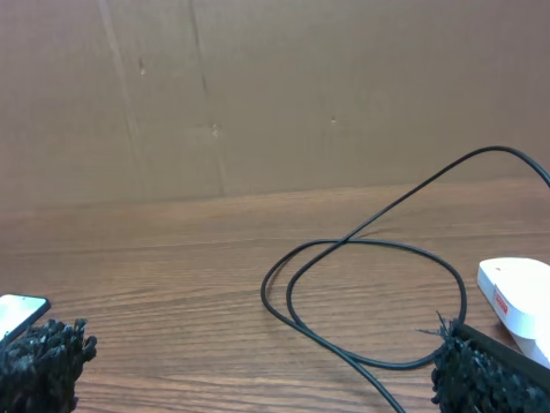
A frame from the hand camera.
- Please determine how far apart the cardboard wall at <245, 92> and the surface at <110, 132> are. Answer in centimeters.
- about 23.7 cm
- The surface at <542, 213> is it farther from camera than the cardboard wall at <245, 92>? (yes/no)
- no
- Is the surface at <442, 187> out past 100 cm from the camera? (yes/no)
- no
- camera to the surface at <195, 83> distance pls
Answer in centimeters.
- about 56.4 cm
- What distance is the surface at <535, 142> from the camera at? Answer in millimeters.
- about 547 mm
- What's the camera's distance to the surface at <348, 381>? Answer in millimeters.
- about 292 mm
